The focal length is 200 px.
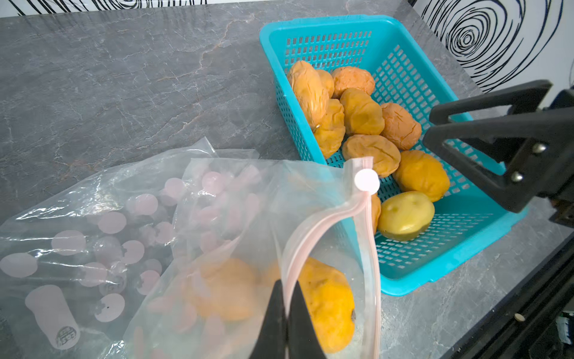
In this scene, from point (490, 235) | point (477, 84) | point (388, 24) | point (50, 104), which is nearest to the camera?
point (490, 235)

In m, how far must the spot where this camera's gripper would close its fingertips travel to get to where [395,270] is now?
0.167

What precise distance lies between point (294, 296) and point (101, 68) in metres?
0.442

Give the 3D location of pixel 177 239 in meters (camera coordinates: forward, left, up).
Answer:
(0.247, 0.132, -0.067)

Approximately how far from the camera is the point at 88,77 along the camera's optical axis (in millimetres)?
314

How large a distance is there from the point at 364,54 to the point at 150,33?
399 millimetres

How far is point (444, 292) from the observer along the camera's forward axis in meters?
0.303

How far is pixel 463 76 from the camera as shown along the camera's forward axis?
1.698 feet

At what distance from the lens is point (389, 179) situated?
352mm

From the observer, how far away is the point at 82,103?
29.8 cm

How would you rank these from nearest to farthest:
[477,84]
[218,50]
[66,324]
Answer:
[66,324] < [218,50] < [477,84]

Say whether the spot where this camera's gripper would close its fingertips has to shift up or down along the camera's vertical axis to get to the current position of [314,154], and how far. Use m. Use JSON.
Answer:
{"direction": "up", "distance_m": 0.078}

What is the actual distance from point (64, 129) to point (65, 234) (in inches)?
6.44

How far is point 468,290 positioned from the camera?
1.020ft

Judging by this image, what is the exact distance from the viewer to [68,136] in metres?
0.277

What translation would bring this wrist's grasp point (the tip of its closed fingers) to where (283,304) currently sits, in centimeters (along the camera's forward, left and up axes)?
(-1.8, 0.1, 0.6)

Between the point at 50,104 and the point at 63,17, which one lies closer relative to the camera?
the point at 50,104

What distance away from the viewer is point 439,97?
0.312 metres

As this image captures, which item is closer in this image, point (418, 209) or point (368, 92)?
point (418, 209)

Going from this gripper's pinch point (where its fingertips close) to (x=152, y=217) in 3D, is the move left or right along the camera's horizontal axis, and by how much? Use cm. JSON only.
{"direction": "left", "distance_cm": 16.5}

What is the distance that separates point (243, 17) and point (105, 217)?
17.23 inches

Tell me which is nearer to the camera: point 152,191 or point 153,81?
point 152,191

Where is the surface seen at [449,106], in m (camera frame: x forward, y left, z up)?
(0.199, -0.164, 0.069)

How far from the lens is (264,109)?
0.358 metres

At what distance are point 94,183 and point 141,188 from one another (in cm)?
4.6

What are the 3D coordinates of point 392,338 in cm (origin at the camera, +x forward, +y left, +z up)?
(26.6, -14.2, -19.6)

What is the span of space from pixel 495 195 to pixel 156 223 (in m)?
0.337
